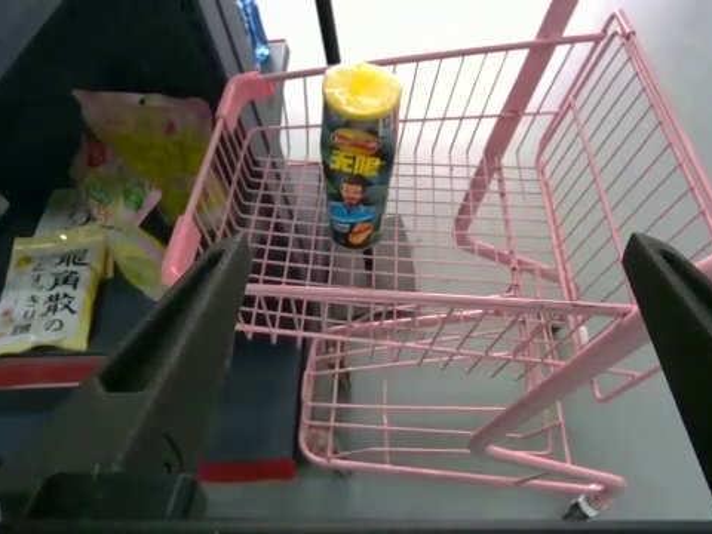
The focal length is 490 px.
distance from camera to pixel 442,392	42 in.
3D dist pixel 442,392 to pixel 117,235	30 in.
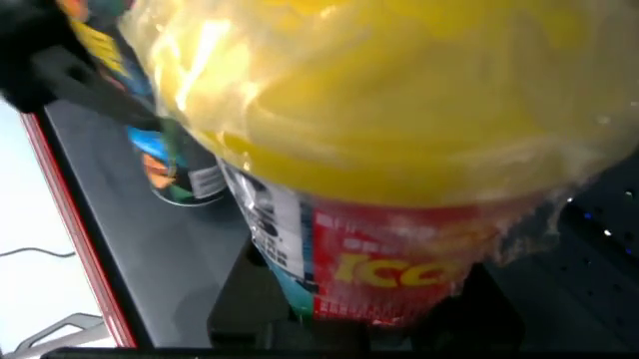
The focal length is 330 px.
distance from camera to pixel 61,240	43 in.
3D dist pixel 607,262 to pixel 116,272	15 in.
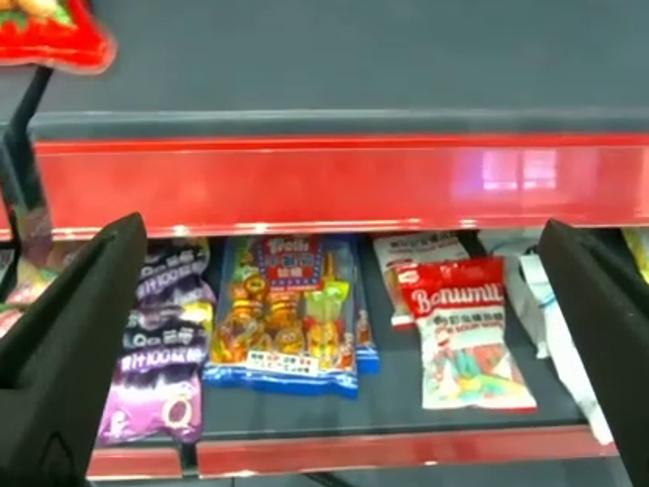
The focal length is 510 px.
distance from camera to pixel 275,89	8 in.
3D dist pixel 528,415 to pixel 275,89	19 in.
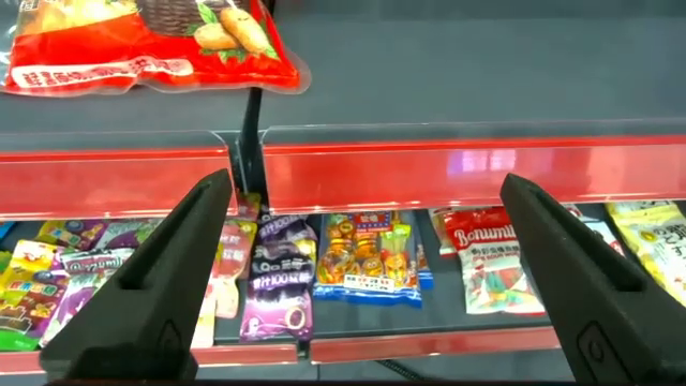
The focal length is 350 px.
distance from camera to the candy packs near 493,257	22 in.
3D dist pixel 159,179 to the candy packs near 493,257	20 in.
